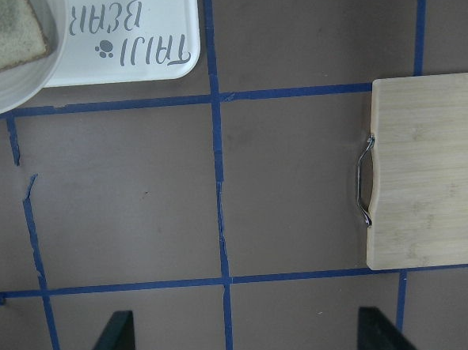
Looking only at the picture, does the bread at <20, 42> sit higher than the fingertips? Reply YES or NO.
YES.

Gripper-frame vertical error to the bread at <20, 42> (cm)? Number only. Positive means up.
16.5

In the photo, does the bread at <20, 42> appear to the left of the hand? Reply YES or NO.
YES.

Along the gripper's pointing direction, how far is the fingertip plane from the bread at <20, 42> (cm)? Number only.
18.2

